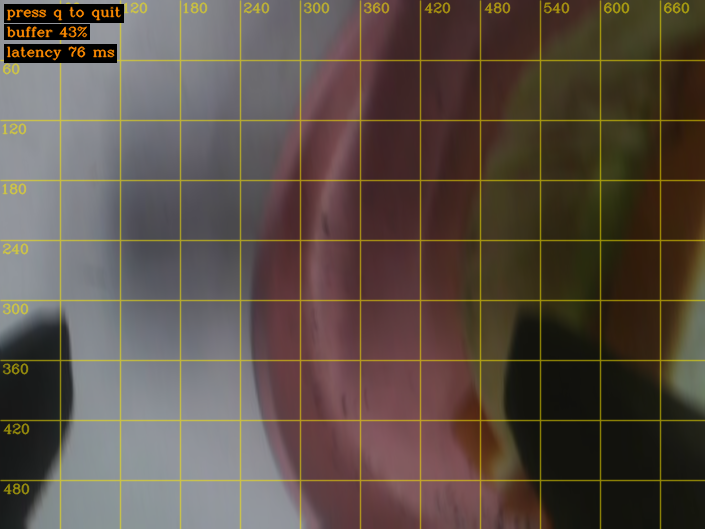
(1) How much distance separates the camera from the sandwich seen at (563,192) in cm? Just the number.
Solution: 13.7
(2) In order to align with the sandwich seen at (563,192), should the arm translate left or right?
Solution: right
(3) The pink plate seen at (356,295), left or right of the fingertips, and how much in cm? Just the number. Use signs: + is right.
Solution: +1.7
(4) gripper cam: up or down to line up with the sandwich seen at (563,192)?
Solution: up
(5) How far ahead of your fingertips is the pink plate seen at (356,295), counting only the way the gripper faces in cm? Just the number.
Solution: 4.2
